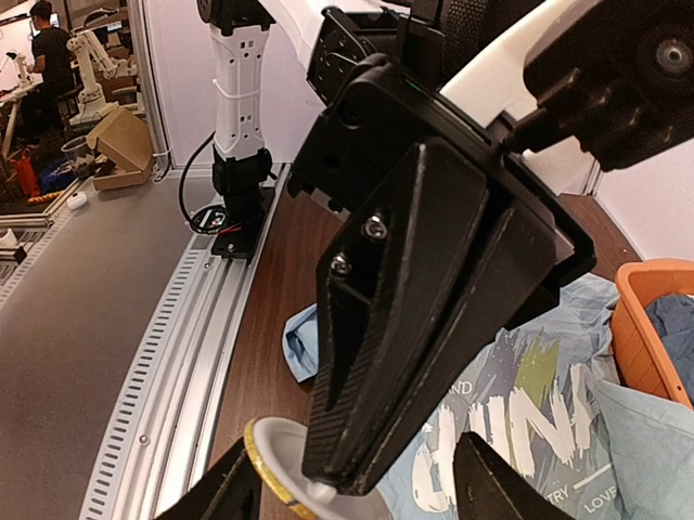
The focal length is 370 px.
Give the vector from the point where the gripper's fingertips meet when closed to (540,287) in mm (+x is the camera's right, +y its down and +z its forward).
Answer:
(62, -44, 21)

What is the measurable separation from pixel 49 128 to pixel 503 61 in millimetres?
3767

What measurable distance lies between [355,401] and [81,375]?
1.542 feet

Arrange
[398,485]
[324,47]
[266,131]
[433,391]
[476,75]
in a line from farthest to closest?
[266,131] > [398,485] > [324,47] > [476,75] > [433,391]

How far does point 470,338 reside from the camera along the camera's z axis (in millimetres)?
74

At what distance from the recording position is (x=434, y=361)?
0.231ft

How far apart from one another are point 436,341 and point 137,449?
38.4 cm

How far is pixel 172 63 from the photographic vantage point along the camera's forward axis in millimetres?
614

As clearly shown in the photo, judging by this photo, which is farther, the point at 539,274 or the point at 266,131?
the point at 266,131

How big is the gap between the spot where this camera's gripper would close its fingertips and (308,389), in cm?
30.7

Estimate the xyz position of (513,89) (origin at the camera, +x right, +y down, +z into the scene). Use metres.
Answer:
(0.046, -0.048, 0.090)

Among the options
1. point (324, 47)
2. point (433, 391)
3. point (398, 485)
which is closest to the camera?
point (433, 391)

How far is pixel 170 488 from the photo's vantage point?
28.1 cm

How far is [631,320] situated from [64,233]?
0.947m

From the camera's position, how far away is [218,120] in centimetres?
45.8

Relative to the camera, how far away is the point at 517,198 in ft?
0.288

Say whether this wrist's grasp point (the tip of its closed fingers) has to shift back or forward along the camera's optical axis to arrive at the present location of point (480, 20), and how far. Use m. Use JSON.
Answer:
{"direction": "forward", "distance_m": 0.030}

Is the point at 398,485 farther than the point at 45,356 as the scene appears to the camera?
No

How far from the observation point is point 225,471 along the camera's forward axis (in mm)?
71

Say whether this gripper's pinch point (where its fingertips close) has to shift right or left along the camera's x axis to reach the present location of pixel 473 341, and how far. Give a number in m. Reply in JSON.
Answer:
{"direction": "right", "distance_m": 0.024}

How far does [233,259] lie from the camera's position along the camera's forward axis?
537 mm

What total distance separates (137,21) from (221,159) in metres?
0.408

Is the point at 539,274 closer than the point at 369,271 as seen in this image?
Yes

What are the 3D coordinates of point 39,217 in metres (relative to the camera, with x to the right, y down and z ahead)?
(-0.676, -0.087, 0.593)

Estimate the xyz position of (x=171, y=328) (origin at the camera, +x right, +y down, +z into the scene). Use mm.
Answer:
(-233, 92, 431)

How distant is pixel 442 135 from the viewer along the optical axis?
0.086 metres

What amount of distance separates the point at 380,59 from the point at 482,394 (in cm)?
37.3
